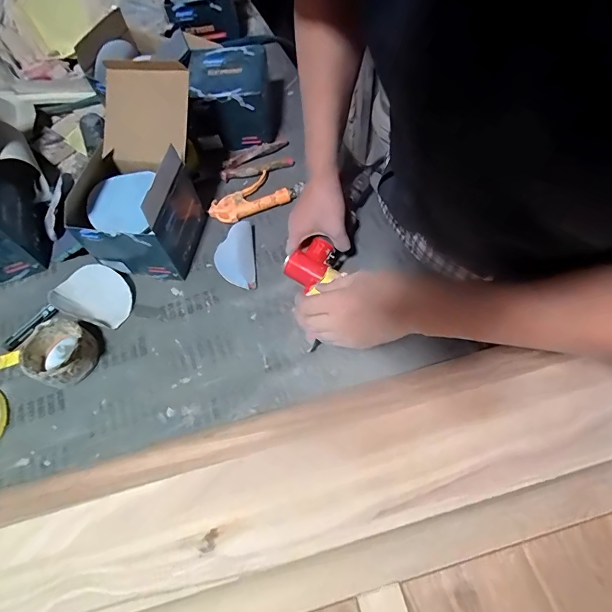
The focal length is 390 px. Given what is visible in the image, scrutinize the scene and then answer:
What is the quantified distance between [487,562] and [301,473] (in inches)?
7.84

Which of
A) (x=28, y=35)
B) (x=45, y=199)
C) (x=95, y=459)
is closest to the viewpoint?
(x=95, y=459)

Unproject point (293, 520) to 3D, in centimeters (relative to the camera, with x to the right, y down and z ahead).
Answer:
(-1.3, 22.7, 41.2)

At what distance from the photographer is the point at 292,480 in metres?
0.431

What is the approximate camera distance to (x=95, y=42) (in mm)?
668

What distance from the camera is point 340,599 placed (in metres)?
0.369

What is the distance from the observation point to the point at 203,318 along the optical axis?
0.561 metres

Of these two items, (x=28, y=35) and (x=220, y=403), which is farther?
(x=28, y=35)

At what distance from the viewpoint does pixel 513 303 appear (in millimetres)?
315

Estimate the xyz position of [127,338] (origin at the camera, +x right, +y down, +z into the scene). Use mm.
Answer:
(-254, 46, 552)

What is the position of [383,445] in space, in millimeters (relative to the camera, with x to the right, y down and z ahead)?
(88, 160, 447)

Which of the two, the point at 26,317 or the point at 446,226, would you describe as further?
the point at 26,317

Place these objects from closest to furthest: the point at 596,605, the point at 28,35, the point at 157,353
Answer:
the point at 596,605 → the point at 157,353 → the point at 28,35

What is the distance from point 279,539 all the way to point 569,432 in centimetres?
34.1

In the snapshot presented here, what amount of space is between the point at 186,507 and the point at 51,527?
0.498ft

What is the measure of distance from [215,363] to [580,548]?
17.46 inches

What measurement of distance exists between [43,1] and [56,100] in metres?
0.213

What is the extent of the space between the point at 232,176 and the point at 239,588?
1.961ft

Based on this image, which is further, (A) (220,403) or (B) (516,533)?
(A) (220,403)

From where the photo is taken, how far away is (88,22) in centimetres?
83.7

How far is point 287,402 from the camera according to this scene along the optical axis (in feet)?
1.623

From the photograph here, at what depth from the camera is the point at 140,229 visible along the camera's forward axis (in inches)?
20.16

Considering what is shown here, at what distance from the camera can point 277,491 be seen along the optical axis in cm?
42.5
